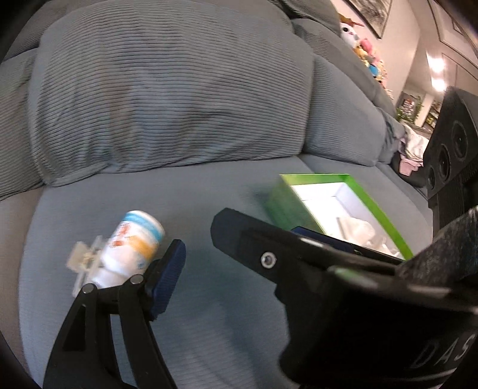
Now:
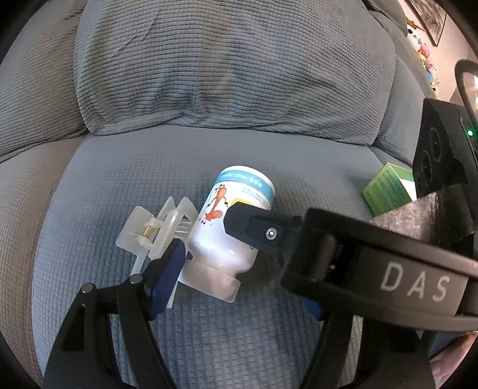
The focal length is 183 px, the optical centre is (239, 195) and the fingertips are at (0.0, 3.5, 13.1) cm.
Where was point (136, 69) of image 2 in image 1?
[69, 135]
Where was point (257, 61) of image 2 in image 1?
[153, 111]
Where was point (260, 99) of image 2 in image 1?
[163, 142]
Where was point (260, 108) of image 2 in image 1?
[165, 149]
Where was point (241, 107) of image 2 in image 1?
[150, 151]
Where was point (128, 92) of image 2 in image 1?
[68, 153]
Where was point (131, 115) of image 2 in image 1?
[73, 169]
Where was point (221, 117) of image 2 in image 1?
[137, 162]
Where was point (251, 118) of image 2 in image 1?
[160, 159]
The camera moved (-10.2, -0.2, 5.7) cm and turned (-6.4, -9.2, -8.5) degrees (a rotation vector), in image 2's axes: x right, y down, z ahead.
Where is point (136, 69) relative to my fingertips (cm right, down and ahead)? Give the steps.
Match in image 1: (69, 135)
Lens distortion: significant, but it mostly cancels in the depth
With the camera's turn undone = (69, 135) rotated by (6.4, 9.2, 8.5) degrees = (121, 99)
Shift in y = 99 − 69 = 30 px
Pixels from centre = 99 − 195 = -96 px
Depth = (focal length × move down − pixels from centre × move ahead) ÷ shift = (183 × (-0.2) − (-96) × 5.7) ÷ 30 = (-36.6 − (-547.2)) ÷ 30 = 510.6 ÷ 30 = 17.0 cm
Right of the camera ≈ -13.6 cm
Down from the camera ≈ -16.6 cm
Offset = (right, down, depth) − fingertips = (-13.6, -16.6, 17.0) − (0.0, 3.5, 13.1) = (-13.6, -20.1, 3.9) cm
If I closed now, would that point be between the fingertips? no
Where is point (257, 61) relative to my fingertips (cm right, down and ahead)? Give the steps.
Match in image 1: (153, 111)
Lens distortion: too large to triangulate
Estimated depth ≈ 20.0 cm
Right of the camera ≈ 2.5 cm
Down from the camera ≈ -18.3 cm
Offset = (right, down, depth) − fingertips = (2.5, -18.3, 20.0) − (0.0, 3.5, 13.1) = (2.5, -21.8, 6.9) cm
If I closed now, would that point be between the fingertips? no
